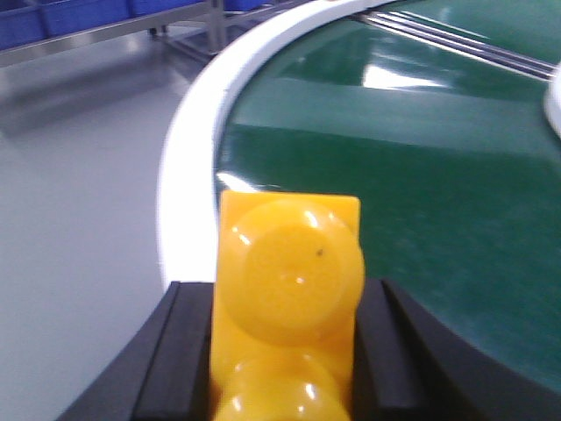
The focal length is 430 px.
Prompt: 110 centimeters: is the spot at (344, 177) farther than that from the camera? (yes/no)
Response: no

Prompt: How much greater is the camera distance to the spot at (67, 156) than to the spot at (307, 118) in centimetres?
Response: 134 centimeters

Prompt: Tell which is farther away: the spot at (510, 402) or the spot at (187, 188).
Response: the spot at (187, 188)

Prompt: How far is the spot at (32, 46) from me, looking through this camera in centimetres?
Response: 204 centimeters

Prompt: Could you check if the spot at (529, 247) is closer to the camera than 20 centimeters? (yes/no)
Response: no

